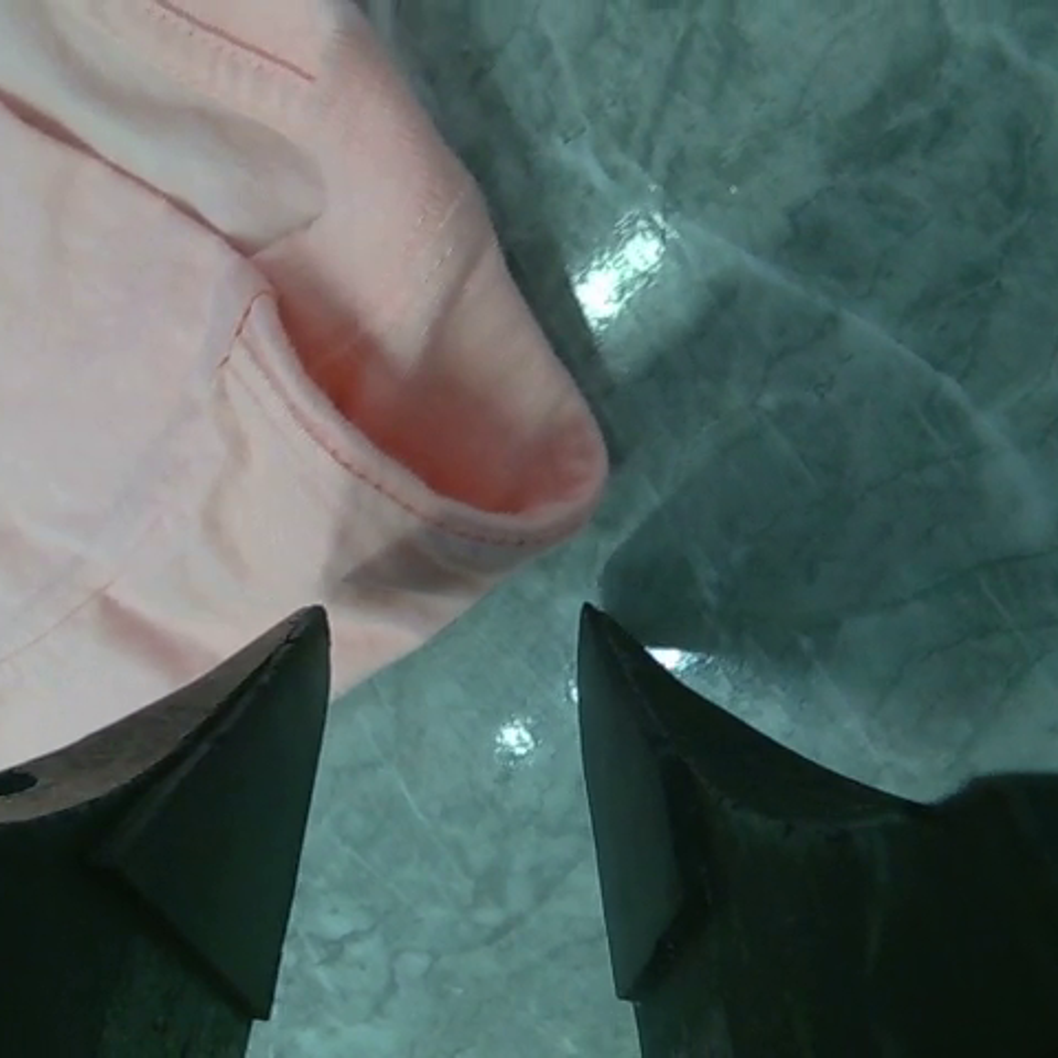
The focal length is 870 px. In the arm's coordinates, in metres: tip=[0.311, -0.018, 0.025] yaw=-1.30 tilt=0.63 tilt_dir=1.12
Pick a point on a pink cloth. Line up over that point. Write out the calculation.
Pink cloth: at (150, 347)
Where the gripper would land: (462, 620)
Offset right in the image ≈ -0.070 m
Offset up in the image ≈ 0.039 m
Image right, in the arm's axes = (cos(yaw), sin(yaw)) = (cos(-1.30), sin(-1.30)) = (0.267, -0.964)
Image up, in the arm's axes = (-sin(yaw), cos(yaw)) = (0.964, 0.267)
Move = offset right × image right + offset up × image up = -0.070 × (0.267, -0.964) + 0.039 × (0.964, 0.267) = (0.019, 0.078) m
Goal = tip + move = (0.311, -0.018) + (0.019, 0.078) = (0.330, 0.060) m
Length of the move = √(0.019² + 0.078²) = 0.080 m
Already lined up (within 0.02 m)? 0.080 ≥ 0.02, so no
